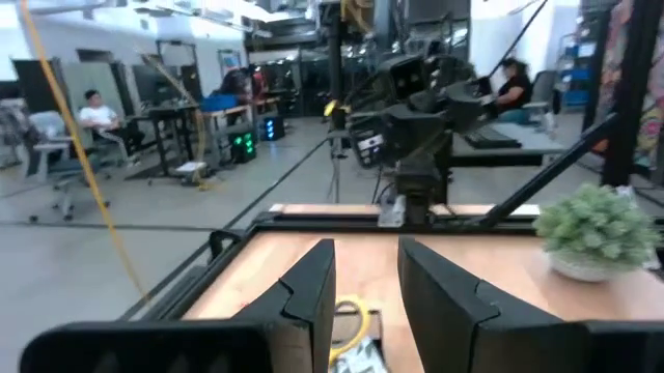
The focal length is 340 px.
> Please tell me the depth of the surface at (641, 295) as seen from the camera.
19.0 inches
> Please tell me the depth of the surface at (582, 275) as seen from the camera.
19.7 inches
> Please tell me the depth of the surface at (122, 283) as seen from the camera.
83.1 inches
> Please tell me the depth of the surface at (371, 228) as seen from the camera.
28.7 inches
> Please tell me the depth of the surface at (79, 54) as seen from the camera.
174.6 inches
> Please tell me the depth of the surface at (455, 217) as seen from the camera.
29.1 inches
